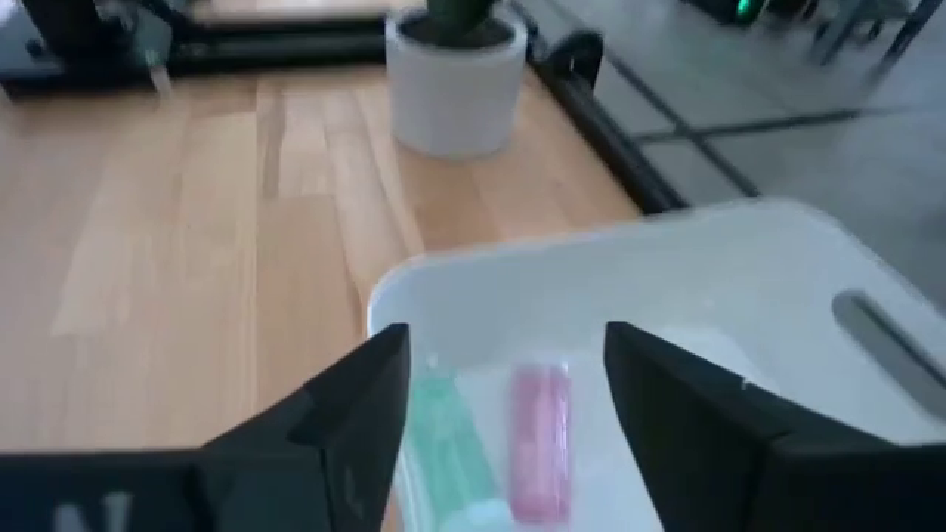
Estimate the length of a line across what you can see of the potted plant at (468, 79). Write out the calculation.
Real size: about 8.9 cm
Edge pixels: (389, 79), (521, 79)
Size in pixels = 521 - 389 = 132 px
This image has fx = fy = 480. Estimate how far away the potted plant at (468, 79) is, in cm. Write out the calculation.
Distance from the camera = focal length * real size / size in pixels = 480 * 8.9 / 132 = 32.4 cm
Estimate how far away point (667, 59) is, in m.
2.358
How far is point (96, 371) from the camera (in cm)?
21.9
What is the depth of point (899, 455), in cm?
4.5
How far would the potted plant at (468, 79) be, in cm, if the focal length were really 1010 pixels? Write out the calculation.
Distance from the camera = focal length * real size / size in pixels = 1010 * 8.9 / 132 = 68.1 cm
